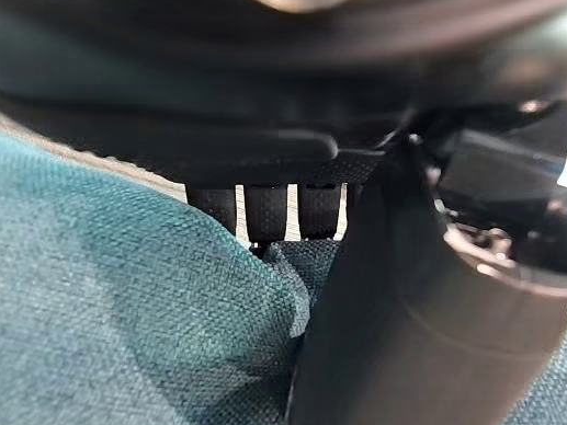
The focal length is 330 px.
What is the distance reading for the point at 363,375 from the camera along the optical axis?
7.6 cm

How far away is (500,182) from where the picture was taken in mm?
65

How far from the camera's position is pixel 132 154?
0.230 ft

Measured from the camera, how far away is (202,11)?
0.160 feet

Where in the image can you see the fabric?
[92, 316]

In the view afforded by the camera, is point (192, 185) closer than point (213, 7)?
No

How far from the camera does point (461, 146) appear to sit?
0.064 m

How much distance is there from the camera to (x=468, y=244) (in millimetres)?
60

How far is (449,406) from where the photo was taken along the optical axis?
0.068 m

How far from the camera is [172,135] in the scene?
0.062 metres

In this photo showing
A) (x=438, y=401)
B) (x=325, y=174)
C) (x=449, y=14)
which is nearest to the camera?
(x=449, y=14)

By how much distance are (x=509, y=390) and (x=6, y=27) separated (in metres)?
0.110

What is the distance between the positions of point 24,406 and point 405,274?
102 mm

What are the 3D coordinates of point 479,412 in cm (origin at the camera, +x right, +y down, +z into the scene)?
(4.2, 4.3, 6.9)

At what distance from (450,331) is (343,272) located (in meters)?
0.028

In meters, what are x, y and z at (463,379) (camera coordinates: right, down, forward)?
(0.037, 0.034, 0.066)

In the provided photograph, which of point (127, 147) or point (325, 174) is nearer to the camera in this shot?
point (127, 147)
